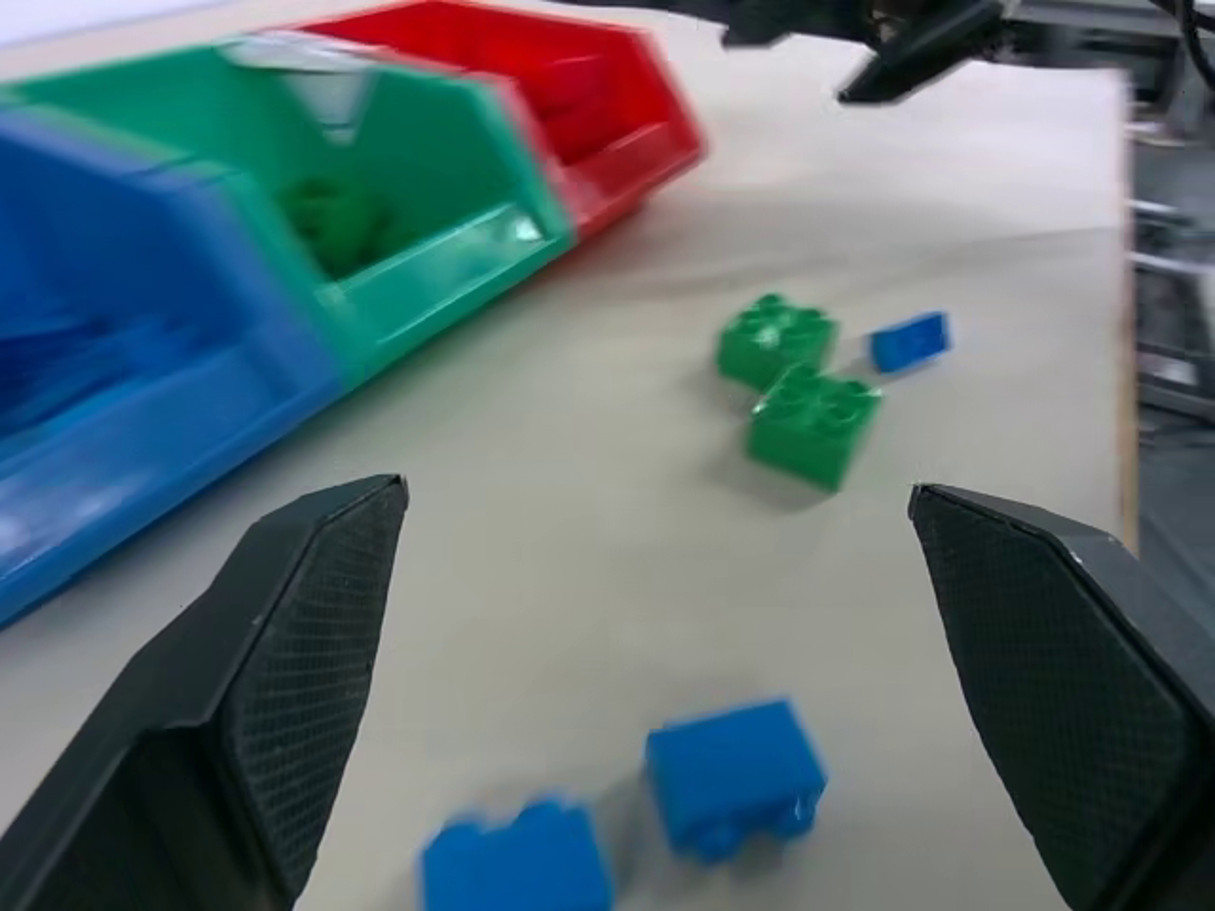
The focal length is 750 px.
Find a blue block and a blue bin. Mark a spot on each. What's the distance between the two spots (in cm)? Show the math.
Blue block: pixel (735, 777), depth ≈ 14.3 cm
Blue bin: pixel (158, 352), depth ≈ 21.9 cm
Gap in the image plane ≈ 18.2 cm
Depth gap = 21.9 - 14.3 = 7.6 cm
Straight-line distance = √(gap in the image plane² + depth gap²) = √(18.2² + 7.6²) = 19.7 cm
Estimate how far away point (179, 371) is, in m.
0.191
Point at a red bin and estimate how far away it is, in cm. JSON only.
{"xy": [600, 112], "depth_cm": 36.2}
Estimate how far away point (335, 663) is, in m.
0.076
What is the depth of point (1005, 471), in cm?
23.6
